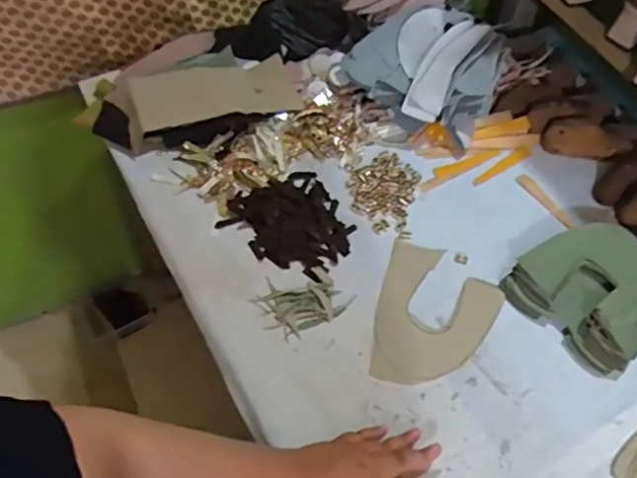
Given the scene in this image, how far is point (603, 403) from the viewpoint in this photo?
0.696 metres

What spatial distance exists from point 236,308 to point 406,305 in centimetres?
21.7

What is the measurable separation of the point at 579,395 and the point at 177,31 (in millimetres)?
891

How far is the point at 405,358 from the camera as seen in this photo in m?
0.715

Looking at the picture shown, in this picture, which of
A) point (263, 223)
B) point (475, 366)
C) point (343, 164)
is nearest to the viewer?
point (475, 366)

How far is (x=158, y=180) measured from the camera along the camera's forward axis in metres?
0.850

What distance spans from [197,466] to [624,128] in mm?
903

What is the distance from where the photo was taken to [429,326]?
0.740 metres

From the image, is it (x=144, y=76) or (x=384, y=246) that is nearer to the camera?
(x=384, y=246)

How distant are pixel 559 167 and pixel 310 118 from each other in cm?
39.5

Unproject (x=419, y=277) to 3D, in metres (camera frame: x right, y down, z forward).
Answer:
(0.135, 0.051, 0.780)

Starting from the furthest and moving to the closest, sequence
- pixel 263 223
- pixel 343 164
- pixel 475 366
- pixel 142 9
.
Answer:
pixel 142 9, pixel 343 164, pixel 263 223, pixel 475 366

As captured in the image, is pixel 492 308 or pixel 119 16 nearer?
pixel 492 308

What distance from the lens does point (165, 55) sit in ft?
3.291

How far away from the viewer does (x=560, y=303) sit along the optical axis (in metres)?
0.750

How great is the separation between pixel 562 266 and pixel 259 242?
0.401 meters

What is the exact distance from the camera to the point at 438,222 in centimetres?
83.2

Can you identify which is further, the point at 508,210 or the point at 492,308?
the point at 508,210

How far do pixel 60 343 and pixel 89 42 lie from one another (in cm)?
82.0

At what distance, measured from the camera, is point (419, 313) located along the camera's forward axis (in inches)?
29.45

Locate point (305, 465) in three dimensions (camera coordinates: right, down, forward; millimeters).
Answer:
(-12, 225, 589)

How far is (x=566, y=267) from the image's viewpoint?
0.755 m

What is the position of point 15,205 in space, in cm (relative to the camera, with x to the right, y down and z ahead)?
(-65.2, -7.2, 128.1)
